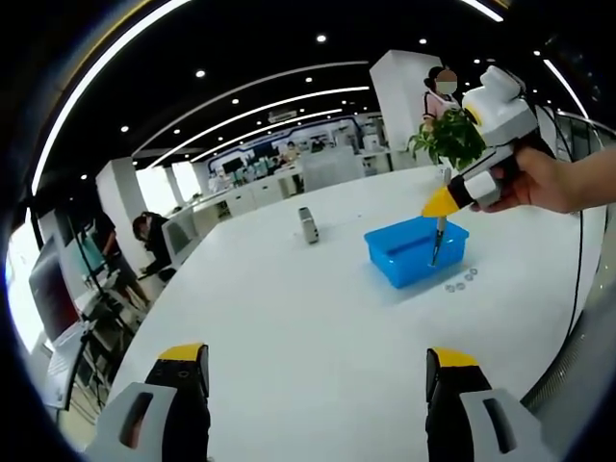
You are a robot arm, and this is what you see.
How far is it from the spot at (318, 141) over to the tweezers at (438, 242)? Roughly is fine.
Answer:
5366 mm.
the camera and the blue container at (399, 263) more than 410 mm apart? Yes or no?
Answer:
No.
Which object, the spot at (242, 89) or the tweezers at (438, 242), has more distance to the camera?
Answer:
The spot at (242, 89).
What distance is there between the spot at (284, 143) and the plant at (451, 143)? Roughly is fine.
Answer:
4930 mm.
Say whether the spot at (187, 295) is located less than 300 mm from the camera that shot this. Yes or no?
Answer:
No.
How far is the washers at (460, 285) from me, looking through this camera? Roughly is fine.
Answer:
262 mm.
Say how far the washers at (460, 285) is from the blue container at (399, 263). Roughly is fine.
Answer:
114 mm.
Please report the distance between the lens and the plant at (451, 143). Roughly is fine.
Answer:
516 mm.
